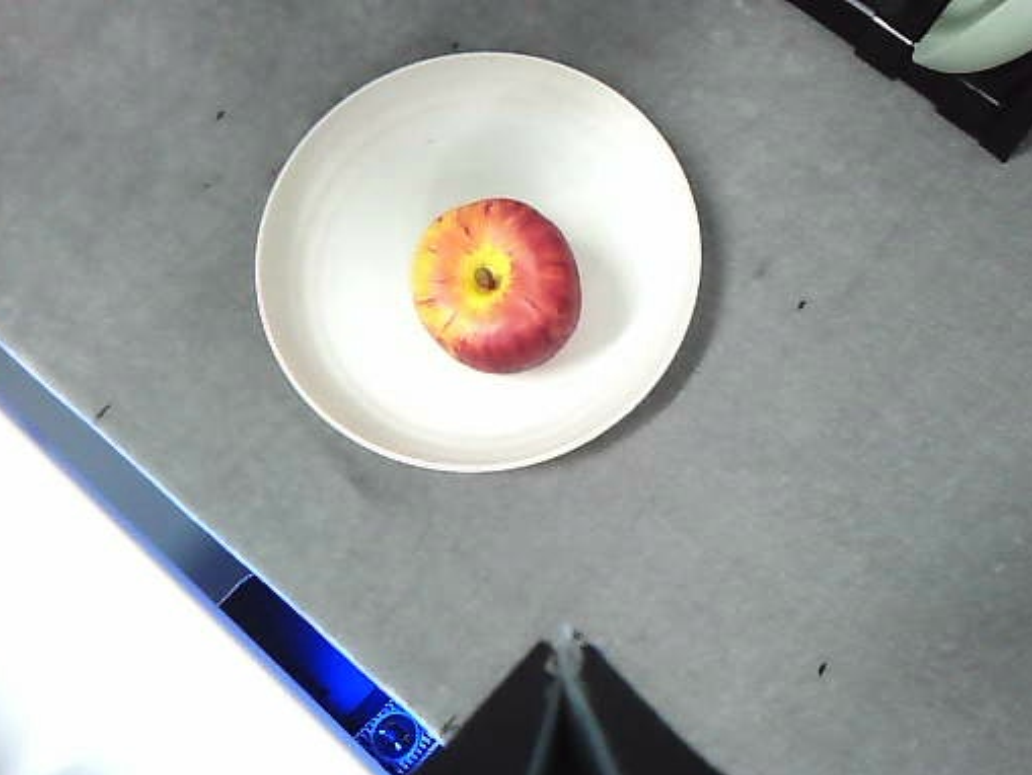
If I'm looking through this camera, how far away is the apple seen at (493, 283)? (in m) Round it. roughly 0.37 m
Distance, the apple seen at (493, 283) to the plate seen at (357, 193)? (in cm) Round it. roughly 11 cm
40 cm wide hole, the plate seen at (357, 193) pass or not yes
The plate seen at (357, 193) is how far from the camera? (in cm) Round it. roughly 44 cm
